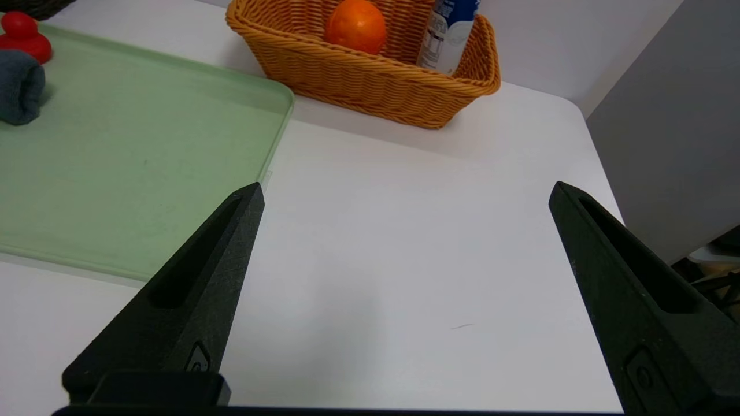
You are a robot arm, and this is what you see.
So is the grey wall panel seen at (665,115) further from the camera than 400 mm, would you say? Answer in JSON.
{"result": true}
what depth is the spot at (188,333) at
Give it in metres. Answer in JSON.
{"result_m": 0.072}
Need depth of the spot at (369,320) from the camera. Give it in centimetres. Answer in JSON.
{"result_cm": 29.6}
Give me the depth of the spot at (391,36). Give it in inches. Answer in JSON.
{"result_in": 20.3}
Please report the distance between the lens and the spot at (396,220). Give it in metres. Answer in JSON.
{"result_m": 0.364}
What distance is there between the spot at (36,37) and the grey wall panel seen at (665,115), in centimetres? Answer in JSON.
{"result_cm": 89.4}
